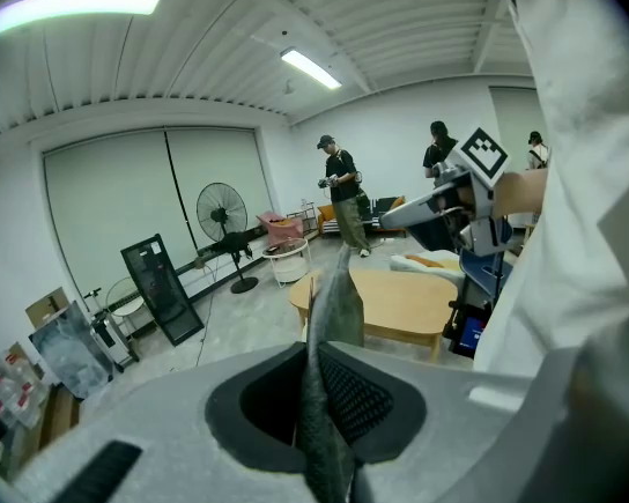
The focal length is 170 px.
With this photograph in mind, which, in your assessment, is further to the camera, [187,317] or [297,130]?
[297,130]

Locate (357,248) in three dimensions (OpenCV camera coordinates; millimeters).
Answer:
(652, -54, 2591)

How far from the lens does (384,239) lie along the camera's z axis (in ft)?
9.67

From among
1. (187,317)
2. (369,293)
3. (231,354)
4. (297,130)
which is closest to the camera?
(369,293)

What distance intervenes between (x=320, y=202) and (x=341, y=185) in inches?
75.41

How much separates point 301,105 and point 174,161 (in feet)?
9.07

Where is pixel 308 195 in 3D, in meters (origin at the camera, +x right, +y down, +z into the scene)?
(-0.156, -1.398, 4.278)

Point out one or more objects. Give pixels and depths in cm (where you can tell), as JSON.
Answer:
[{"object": "grey fabric", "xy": [339, 310]}, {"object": "black rack", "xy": [163, 289], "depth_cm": 129.7}]

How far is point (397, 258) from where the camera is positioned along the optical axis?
1.50 meters

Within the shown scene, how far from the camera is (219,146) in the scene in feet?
8.42

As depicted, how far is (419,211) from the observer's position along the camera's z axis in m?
0.20

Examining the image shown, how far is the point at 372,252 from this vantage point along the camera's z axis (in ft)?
8.43

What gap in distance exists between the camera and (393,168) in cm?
302.8

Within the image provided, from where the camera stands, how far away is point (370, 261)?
2311 millimetres

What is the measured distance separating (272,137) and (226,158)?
116.7 cm

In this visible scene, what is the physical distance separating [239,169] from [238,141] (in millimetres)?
573

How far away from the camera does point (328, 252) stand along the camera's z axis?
2985 mm

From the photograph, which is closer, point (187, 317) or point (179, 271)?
point (187, 317)
